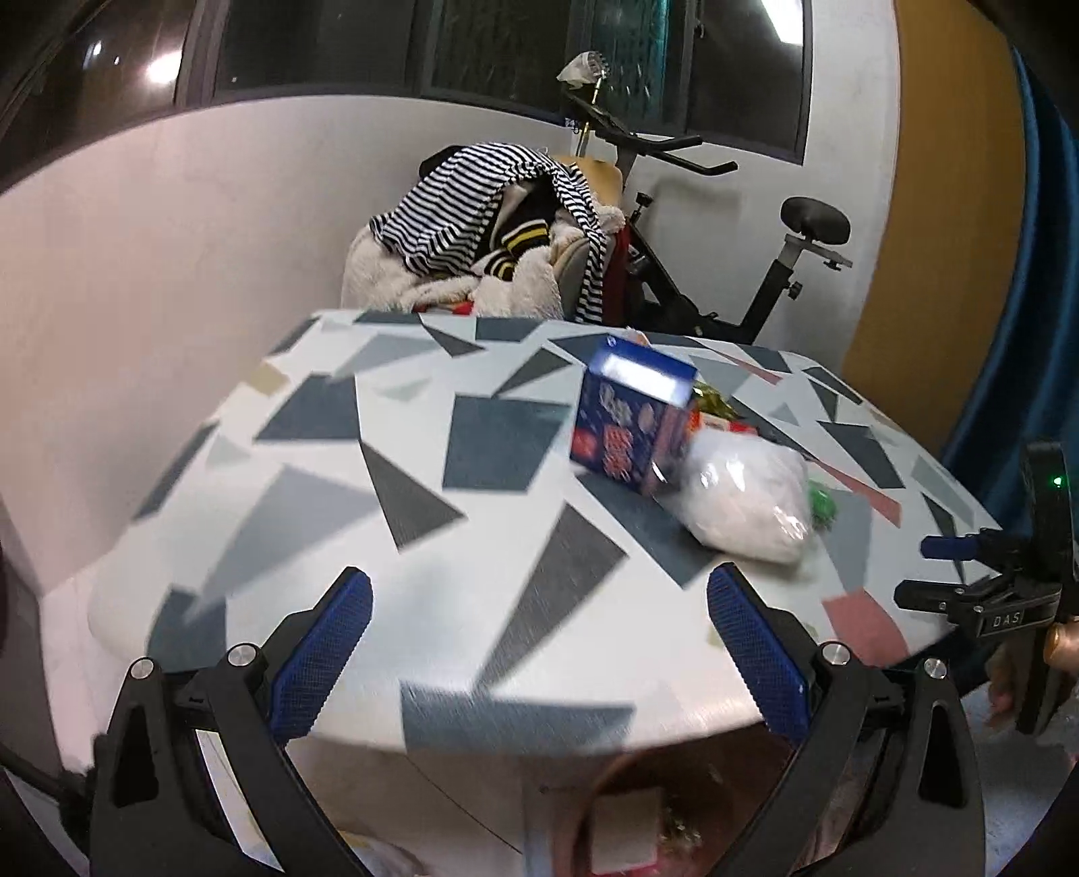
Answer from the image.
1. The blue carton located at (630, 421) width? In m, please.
0.082 m
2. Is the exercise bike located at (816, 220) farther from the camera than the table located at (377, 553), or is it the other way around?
the exercise bike
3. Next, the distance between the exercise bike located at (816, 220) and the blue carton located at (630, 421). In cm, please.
93.8 cm
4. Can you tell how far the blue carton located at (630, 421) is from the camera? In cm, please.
29.2 cm
